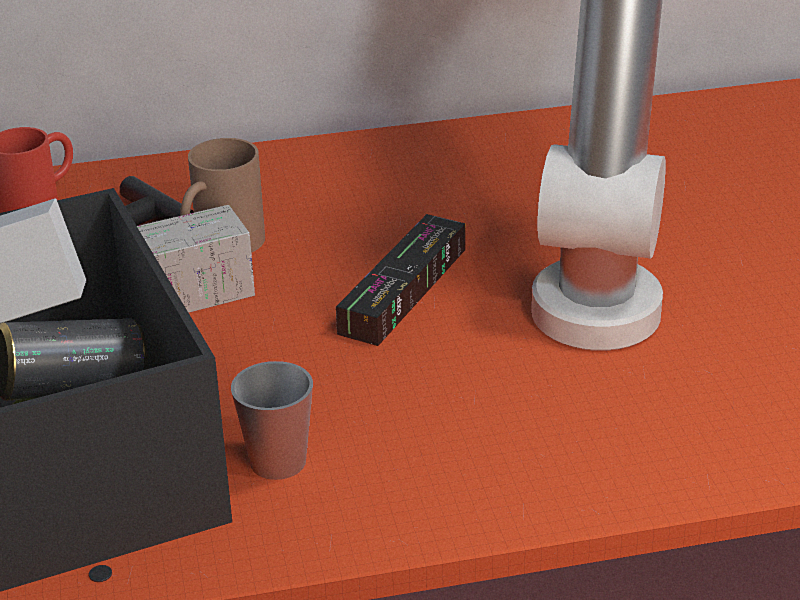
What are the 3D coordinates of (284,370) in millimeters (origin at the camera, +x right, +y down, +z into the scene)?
(-101, 61, 1377)

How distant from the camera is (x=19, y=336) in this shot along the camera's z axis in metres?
1.321

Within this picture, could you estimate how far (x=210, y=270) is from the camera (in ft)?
5.187

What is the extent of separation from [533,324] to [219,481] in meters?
0.405

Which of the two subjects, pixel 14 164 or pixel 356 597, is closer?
pixel 356 597

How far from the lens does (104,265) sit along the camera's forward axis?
149.5cm

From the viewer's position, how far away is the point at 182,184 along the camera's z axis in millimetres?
1819

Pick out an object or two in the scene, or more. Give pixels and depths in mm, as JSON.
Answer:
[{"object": "mug", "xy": [29, 167], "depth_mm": 1725}, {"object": "box", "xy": [400, 280], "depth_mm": 1574}]

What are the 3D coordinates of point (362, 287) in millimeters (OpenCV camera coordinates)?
(-37, -12, 1565)

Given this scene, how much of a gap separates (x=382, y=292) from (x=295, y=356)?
0.108m

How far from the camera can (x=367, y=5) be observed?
1.966 meters

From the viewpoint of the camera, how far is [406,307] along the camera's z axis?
157.8 cm

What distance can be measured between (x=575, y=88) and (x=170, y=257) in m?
0.427

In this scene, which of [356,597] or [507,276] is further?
[507,276]

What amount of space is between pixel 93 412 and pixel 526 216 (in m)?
0.671

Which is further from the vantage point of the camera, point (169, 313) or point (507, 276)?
point (507, 276)

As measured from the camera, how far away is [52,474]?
1.228m

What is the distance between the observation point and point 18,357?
131.3cm
